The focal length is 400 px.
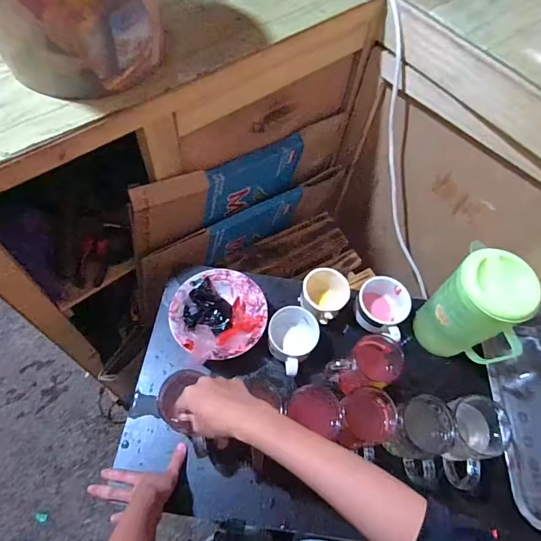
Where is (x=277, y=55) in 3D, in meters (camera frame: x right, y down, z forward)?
(0.012, -0.347, 0.647)

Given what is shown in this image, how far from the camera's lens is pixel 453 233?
886mm

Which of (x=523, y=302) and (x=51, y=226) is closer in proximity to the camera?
(x=523, y=302)

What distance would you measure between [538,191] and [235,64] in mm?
586

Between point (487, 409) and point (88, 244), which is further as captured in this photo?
point (88, 244)

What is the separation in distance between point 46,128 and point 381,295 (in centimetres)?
57.7

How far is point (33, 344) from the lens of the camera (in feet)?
4.365

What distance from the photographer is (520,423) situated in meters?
0.661

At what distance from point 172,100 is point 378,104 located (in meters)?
0.483

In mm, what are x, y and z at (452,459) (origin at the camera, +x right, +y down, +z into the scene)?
(274, 284, 604)

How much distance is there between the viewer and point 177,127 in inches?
23.75

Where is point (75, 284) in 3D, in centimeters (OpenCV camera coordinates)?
(-35.9, 2.5, 73.7)

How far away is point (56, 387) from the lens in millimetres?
1295

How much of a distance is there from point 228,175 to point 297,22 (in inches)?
10.77

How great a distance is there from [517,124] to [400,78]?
22.9 cm

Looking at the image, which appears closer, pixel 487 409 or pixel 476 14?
pixel 487 409

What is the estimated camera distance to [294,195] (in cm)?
90.4

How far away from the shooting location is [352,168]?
100.1cm

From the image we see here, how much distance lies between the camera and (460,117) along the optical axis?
736 mm

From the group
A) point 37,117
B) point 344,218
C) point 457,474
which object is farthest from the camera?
point 344,218

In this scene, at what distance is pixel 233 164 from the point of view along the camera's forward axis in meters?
0.745

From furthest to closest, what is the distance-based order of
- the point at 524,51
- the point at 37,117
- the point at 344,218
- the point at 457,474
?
the point at 344,218
the point at 524,51
the point at 457,474
the point at 37,117

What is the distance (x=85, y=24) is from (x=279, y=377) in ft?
1.784
